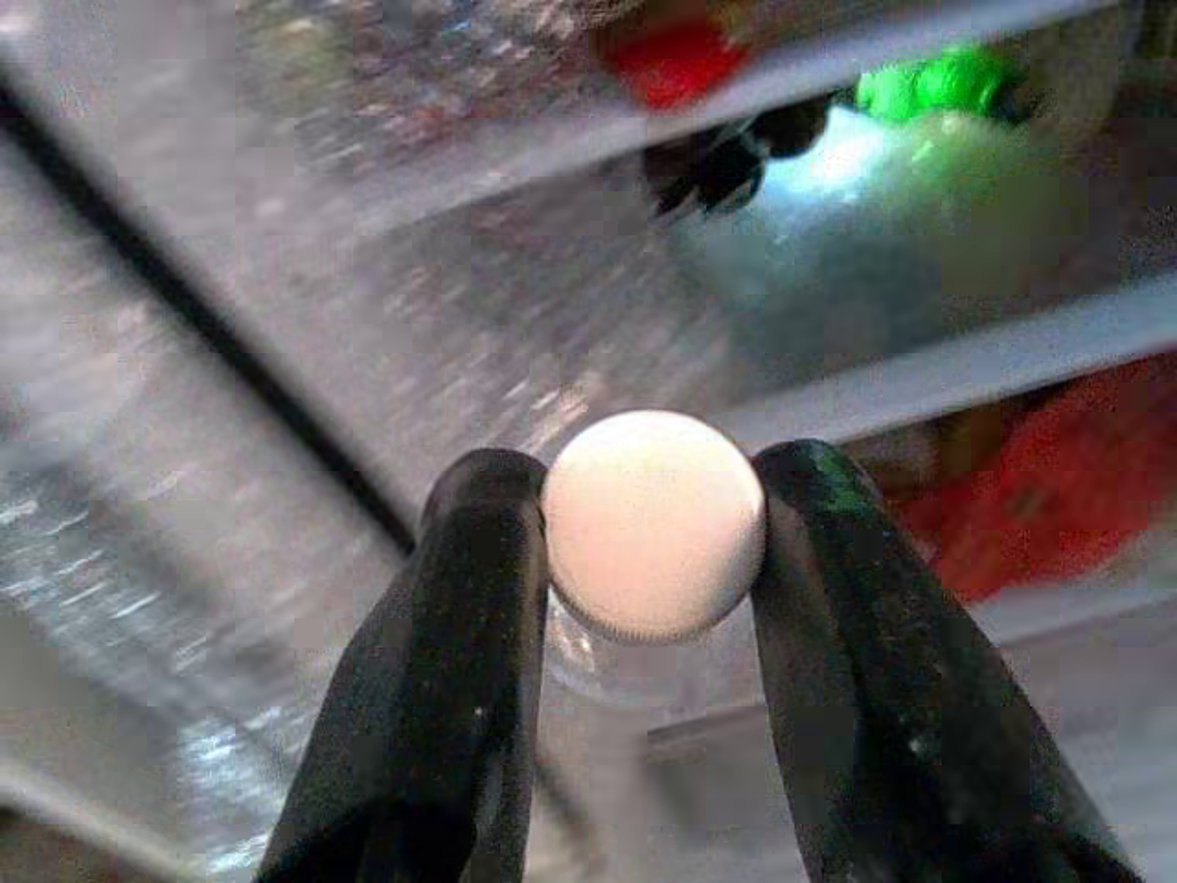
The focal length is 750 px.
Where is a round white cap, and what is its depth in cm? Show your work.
Location: (653, 530)
Opposite edges: (653, 411), (653, 641)
Size in the image = 641 - 411 = 230 px
Physical size ≈ 2.9 cm
Depth = focal length * physical size / size in the image = 750 * 2.9 / 230 = 9.5 cm
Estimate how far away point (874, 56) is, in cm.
21.3
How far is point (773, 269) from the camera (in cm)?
46.3
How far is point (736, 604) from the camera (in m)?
0.090
